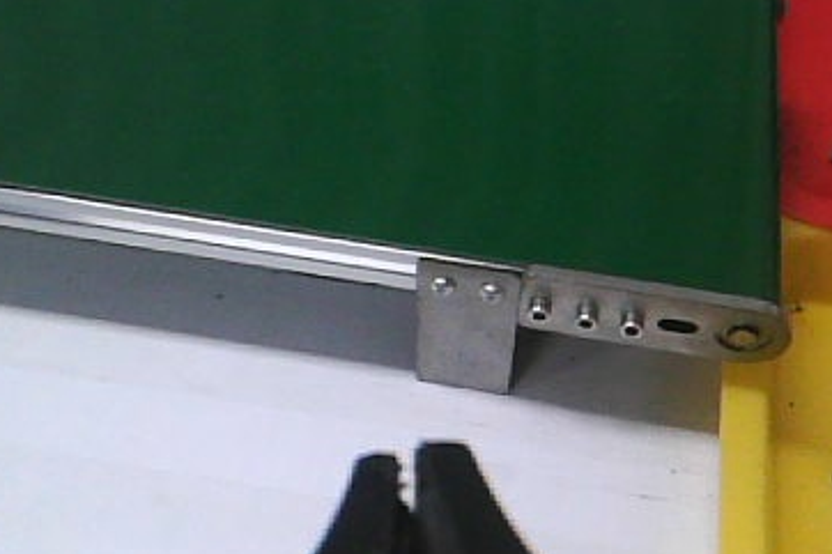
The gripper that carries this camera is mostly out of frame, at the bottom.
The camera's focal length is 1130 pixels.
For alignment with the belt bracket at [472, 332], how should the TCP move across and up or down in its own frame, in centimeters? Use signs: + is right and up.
[1.8, -9.2]
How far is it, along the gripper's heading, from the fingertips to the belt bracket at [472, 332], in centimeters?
23.9
